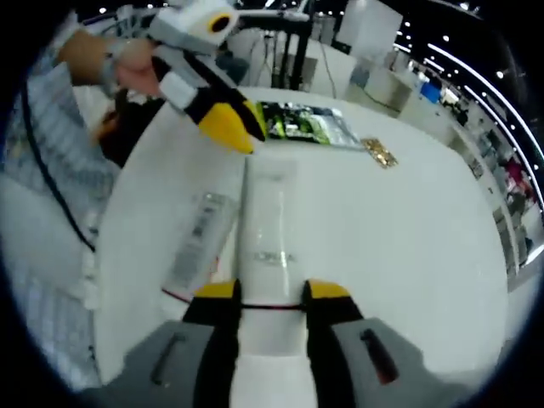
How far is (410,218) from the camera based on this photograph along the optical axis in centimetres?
18.9

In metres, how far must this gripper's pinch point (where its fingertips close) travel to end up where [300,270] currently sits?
0.01

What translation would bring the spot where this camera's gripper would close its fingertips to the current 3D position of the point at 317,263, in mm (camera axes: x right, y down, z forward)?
(27, -3, 17)

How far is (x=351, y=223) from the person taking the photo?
0.17 m

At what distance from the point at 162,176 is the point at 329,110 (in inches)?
11.92

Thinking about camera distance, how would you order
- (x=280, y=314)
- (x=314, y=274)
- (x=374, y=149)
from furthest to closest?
(x=374, y=149), (x=314, y=274), (x=280, y=314)

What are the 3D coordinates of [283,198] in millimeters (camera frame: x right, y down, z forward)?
(10, -4, 174)

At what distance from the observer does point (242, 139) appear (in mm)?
141

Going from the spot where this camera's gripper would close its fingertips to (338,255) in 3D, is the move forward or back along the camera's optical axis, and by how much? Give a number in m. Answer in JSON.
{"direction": "forward", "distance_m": 0.023}

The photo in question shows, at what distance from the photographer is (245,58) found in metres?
1.23

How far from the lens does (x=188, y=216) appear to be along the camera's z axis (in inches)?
5.91

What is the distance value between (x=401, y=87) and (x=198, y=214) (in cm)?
374.0

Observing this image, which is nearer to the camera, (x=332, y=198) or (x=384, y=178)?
(x=332, y=198)

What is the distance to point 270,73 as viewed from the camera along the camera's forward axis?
1410 mm

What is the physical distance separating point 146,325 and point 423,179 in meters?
0.44

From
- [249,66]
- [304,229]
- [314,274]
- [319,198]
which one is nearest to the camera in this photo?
[314,274]

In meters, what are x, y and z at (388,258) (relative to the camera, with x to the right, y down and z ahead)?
(0.122, 0.059, 0.154)

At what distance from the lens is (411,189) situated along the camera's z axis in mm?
223

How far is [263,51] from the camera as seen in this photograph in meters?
1.19

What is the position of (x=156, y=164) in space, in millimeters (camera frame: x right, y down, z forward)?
(-139, -46, 177)

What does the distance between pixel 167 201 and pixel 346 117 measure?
335 millimetres

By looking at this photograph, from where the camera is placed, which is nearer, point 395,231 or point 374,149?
point 395,231

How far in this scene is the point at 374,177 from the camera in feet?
0.71

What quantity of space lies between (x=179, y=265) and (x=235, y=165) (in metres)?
0.12

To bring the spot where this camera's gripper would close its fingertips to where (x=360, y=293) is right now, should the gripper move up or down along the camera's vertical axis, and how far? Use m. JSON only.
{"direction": "down", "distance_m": 0.027}

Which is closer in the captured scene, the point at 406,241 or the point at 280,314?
the point at 280,314

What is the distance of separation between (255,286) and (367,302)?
106mm
